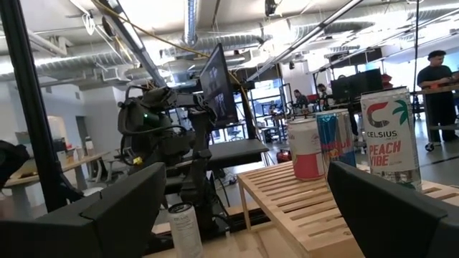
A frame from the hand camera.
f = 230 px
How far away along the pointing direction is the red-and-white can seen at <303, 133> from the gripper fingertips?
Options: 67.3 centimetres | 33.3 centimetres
33.3 centimetres

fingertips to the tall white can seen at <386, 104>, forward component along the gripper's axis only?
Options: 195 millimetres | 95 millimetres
195 millimetres

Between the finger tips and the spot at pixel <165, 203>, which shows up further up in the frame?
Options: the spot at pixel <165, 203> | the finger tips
the finger tips

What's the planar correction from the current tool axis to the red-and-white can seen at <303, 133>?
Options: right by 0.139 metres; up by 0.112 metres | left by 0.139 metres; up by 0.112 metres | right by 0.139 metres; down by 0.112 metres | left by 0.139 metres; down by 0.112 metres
right by 0.139 metres; down by 0.112 metres

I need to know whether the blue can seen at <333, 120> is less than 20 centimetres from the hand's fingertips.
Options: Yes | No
No

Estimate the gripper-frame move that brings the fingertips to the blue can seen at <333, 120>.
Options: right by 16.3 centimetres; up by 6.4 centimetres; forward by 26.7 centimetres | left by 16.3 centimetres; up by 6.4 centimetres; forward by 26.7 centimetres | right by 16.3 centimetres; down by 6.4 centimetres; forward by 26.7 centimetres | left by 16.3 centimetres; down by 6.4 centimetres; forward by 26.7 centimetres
right by 16.3 centimetres; down by 6.4 centimetres; forward by 26.7 centimetres

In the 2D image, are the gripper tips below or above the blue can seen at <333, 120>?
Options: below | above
below

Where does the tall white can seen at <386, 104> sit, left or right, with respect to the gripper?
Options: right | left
right

